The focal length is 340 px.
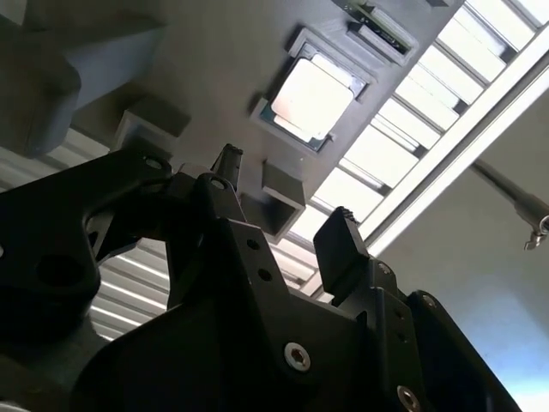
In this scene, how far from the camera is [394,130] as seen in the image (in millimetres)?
247

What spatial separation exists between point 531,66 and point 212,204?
0.249 m

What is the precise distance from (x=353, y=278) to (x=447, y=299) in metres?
1.659

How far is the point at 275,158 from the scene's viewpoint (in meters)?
0.249

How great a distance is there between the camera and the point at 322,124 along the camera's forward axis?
0.222 m

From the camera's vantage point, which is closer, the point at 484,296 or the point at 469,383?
the point at 469,383

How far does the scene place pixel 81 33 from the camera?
0.121 m

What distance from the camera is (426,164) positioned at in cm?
26.2

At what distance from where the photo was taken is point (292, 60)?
0.704 feet

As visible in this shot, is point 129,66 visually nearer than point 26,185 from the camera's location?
No

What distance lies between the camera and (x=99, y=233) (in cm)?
8.3

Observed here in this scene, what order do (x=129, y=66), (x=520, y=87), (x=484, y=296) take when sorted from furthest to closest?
(x=484, y=296), (x=520, y=87), (x=129, y=66)

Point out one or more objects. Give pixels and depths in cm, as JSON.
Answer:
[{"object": "cpu", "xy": [310, 98], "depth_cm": 21.2}]

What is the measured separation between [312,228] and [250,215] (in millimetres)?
68

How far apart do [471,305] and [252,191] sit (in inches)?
65.52

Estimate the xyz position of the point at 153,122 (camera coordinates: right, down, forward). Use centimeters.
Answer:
(-7.0, -4.9, 19.9)

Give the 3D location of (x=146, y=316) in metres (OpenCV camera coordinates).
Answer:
(-0.131, 0.114, 0.346)

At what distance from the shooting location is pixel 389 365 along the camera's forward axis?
0.072 m
